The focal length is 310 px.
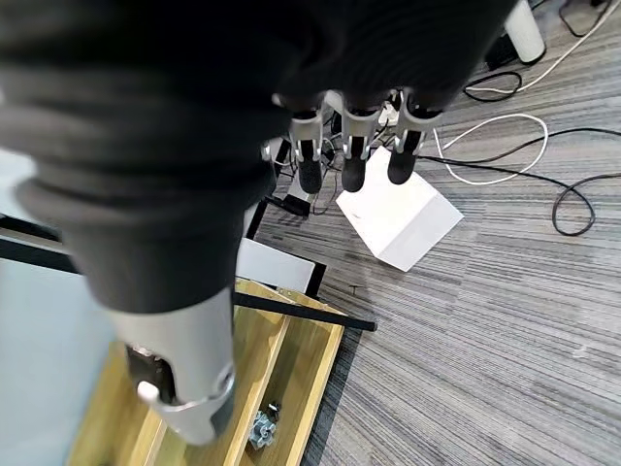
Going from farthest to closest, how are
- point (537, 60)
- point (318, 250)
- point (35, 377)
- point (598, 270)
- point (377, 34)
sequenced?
1. point (318, 250)
2. point (537, 60)
3. point (35, 377)
4. point (598, 270)
5. point (377, 34)

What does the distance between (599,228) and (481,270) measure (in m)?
0.206

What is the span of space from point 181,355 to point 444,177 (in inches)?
34.75

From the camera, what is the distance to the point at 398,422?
71.1cm

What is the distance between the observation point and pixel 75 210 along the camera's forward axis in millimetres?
54

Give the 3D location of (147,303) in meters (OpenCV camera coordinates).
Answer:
(-0.031, 0.011, 0.063)

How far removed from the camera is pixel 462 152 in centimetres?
80.0

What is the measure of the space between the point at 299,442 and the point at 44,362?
0.618 m

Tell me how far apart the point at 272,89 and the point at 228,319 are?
0.054 meters

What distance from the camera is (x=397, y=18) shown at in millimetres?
60

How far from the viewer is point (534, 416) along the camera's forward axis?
0.528 meters

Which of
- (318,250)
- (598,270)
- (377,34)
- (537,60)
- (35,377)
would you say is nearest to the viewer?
(377,34)

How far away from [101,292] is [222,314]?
0.026 metres

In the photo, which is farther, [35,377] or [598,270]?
[35,377]

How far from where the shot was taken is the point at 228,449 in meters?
0.702

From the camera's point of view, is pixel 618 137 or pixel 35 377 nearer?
pixel 618 137

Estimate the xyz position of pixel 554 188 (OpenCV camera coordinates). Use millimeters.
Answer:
(515, -118, 613)

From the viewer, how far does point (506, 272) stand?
2.087 feet

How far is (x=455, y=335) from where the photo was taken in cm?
67.4

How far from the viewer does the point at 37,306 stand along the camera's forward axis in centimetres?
62.4

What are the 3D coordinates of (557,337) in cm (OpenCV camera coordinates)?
(45.8, 15.8, 53.8)

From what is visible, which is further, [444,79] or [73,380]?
[73,380]

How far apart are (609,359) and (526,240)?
24.5 cm
